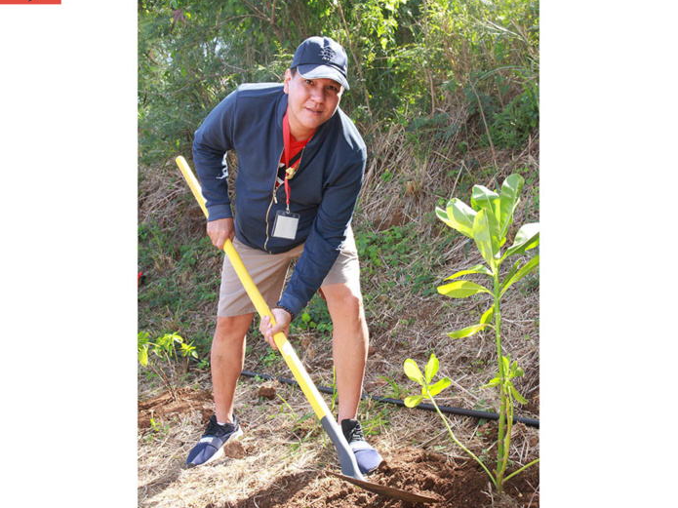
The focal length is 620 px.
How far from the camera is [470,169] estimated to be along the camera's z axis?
359cm

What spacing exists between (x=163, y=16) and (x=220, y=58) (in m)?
0.47

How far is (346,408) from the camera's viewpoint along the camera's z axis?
7.26ft

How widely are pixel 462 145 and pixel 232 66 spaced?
4.72ft

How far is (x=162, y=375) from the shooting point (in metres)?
3.04

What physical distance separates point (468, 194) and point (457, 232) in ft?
0.94

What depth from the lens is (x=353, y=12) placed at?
362 cm

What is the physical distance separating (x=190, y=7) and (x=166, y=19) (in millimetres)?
149

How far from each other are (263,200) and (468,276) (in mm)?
1550

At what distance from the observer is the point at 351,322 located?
7.16 feet

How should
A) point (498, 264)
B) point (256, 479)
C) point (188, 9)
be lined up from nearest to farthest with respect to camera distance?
point (498, 264) → point (256, 479) → point (188, 9)

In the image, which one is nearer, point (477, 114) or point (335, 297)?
point (335, 297)

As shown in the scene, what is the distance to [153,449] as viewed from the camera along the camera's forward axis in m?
2.47

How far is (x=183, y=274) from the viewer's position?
12.4ft

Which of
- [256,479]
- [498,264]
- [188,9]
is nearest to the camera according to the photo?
[498,264]

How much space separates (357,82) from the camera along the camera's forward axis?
149 inches

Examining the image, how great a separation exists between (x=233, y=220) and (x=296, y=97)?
64 cm

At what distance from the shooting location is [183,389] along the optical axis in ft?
9.80

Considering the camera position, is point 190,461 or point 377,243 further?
point 377,243

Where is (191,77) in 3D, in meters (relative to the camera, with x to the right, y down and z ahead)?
(-0.86, -1.04, 3.67)

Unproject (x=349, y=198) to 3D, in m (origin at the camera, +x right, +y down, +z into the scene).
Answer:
(0.04, -0.18, 2.06)

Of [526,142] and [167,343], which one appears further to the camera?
[526,142]

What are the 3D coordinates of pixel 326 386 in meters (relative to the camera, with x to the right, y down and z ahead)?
(-0.06, 0.61, 2.85)
